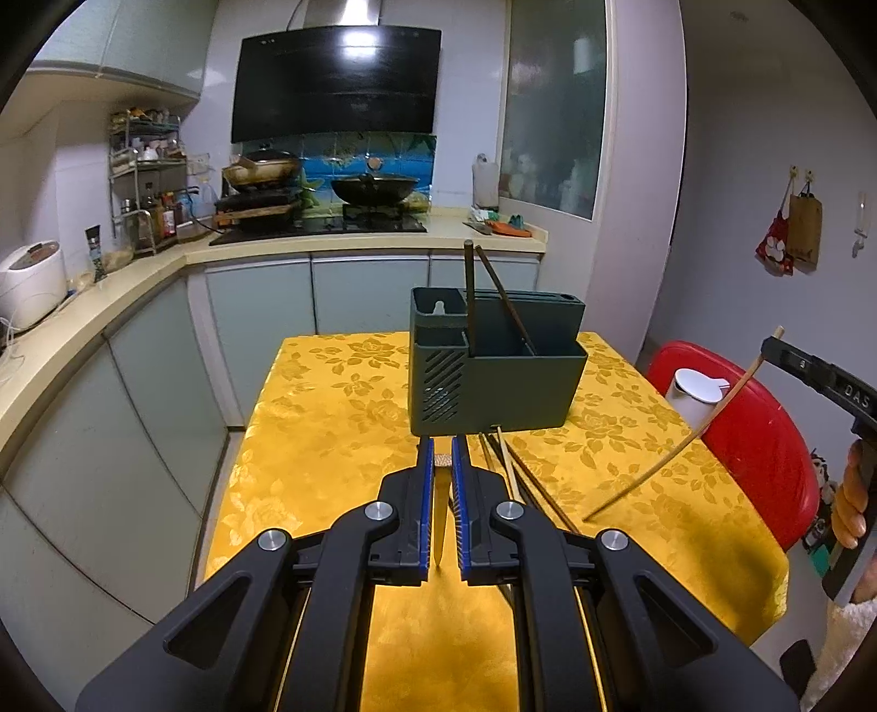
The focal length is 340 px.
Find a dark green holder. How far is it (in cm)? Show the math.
Position in the image: (513, 389)
Endpoints: (497, 425), (499, 295)
Size in pixels = sqrt((499 - 497)^2 + (425 - 295)^2) = 130 px
Actual size ≈ 15.7 cm
Depth = focal length * actual size / size in pixels = 340 * 15.7 / 130 = 41.1 cm
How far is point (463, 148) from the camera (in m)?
1.307
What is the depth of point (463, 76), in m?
1.110
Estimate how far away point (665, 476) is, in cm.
35.3
